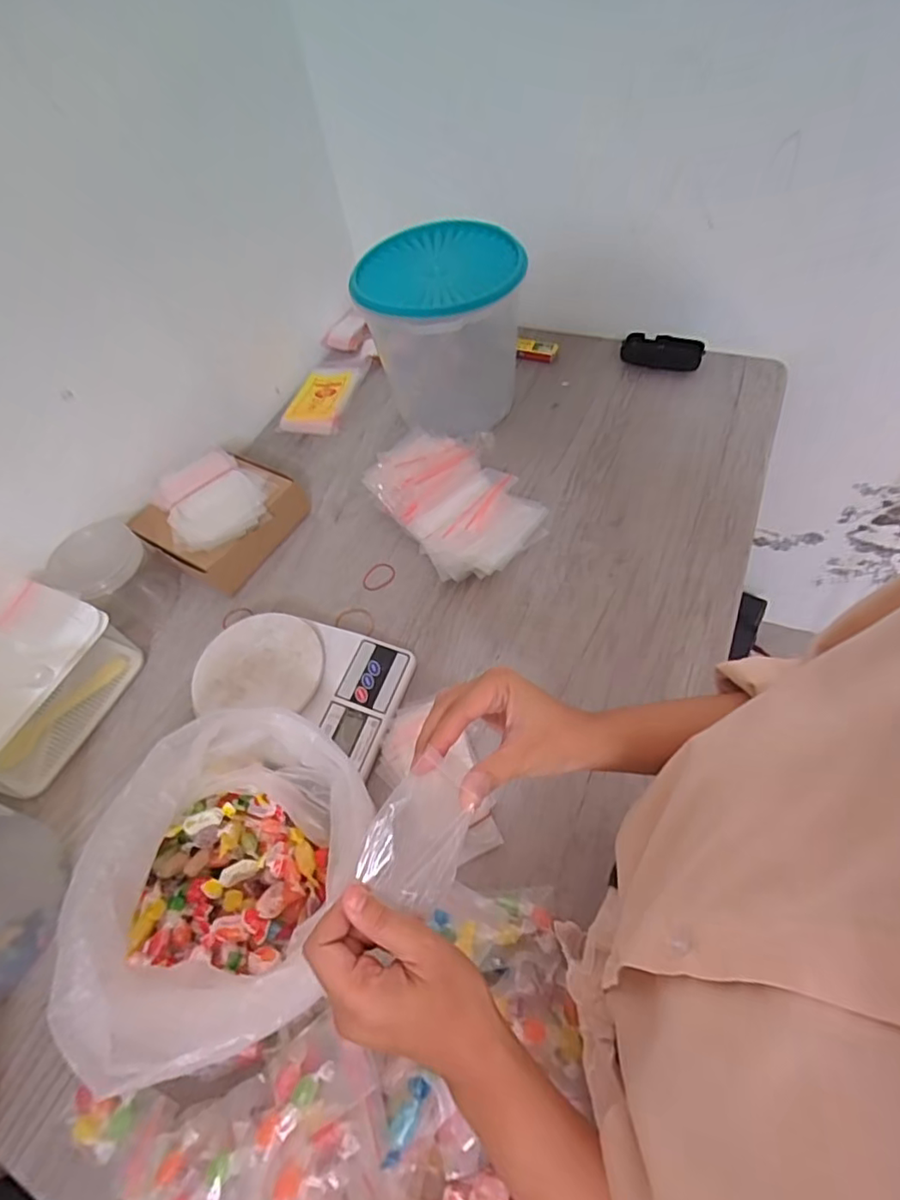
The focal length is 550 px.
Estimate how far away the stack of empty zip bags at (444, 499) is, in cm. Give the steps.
Edge pixels: (395, 446), (510, 562)
Physical span ~ 19.0 cm
Span in the image = sqrt((510 - 395)**2 + (562 - 446)**2) = 163 px
Depth = focal length * physical span / span in the image = 550 * 19.0 / 163 = 64.1 cm
